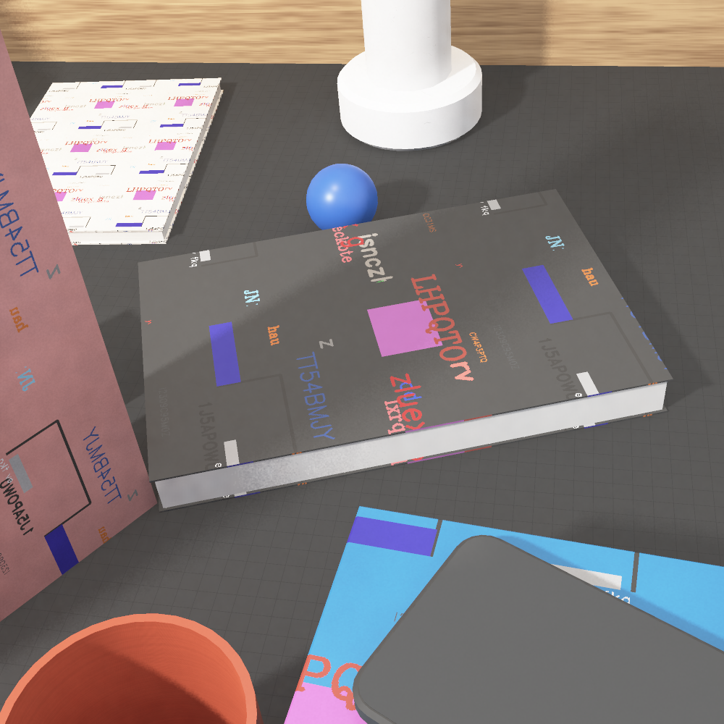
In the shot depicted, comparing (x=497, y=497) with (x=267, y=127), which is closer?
(x=497, y=497)

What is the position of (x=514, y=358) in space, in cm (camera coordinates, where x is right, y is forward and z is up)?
(7.4, 49.8, 0.2)

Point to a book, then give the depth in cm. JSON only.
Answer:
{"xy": [123, 153], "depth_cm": 69.2}

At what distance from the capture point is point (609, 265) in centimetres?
58.1

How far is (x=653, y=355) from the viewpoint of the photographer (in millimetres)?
492

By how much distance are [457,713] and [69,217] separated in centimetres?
45.3

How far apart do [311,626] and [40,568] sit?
12.0 centimetres

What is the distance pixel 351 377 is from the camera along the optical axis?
1.630 feet

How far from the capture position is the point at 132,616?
1.092 feet

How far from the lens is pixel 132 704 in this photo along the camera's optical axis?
1.186ft

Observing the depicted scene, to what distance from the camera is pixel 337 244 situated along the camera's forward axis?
578 millimetres

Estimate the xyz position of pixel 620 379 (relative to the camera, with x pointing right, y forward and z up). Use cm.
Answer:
(12.2, 48.2, -0.8)

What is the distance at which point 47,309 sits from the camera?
38.0 cm

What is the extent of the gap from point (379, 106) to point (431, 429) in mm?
279

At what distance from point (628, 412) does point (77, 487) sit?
25.7cm

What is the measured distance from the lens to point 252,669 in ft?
1.343

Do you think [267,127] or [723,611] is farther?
[267,127]

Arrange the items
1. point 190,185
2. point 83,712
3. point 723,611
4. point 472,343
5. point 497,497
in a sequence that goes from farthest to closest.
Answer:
point 190,185, point 472,343, point 497,497, point 83,712, point 723,611
